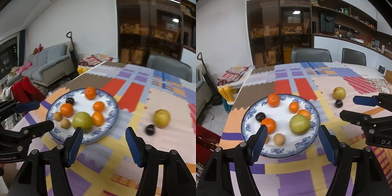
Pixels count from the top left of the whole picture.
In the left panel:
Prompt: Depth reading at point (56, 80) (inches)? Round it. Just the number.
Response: 73

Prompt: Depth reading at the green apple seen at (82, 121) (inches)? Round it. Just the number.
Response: 7

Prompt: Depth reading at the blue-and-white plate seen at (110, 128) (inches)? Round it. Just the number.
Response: 8

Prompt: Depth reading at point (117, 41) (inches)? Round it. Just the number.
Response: 42

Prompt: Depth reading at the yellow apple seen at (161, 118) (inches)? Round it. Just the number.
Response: 7

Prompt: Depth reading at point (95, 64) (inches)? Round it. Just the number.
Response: 52

